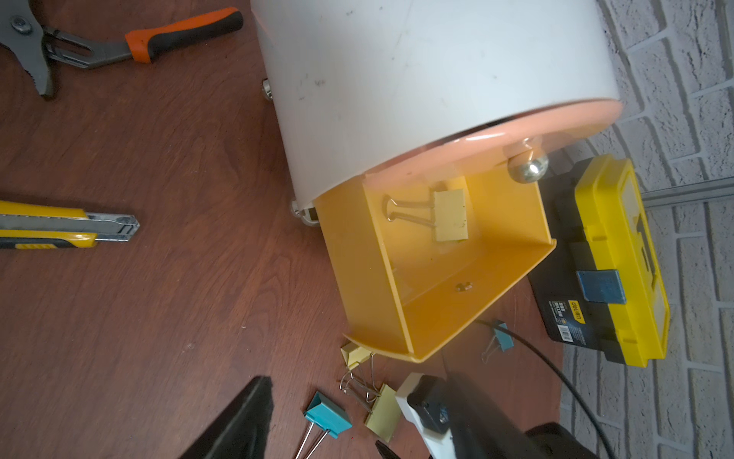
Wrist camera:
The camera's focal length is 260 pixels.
From the hand's current position, the binder clip located at <450, 217> is to the right.
Along the tool axis, the binder clip located at <450, 217> sits beyond the tool tip by 0.178m.
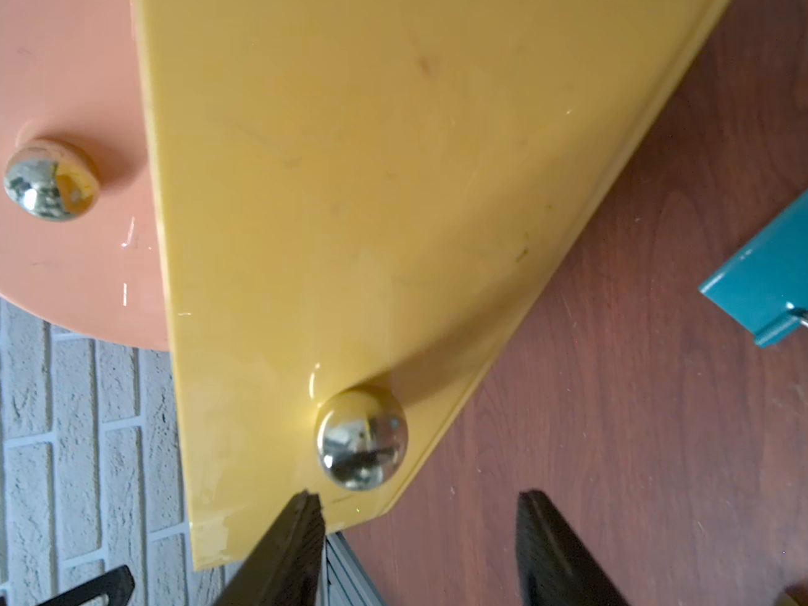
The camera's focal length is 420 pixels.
From the hand's current position, the peach drawer located at <8, 79> is to the left.
Along the tool axis, the peach drawer located at <8, 79> sits beyond the tool tip by 0.082m.
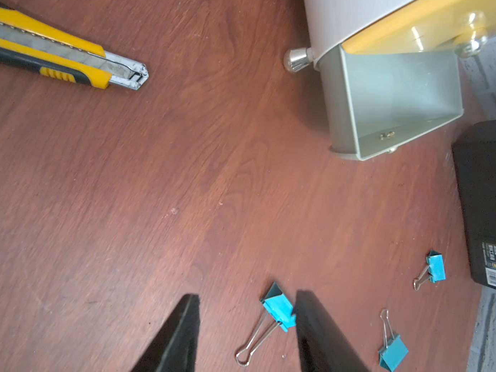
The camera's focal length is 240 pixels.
From the hand's current position, the knife located at <23, 40> is to the left.
Along the tool axis, the knife located at <23, 40> sits beyond the tool tip by 0.103m.
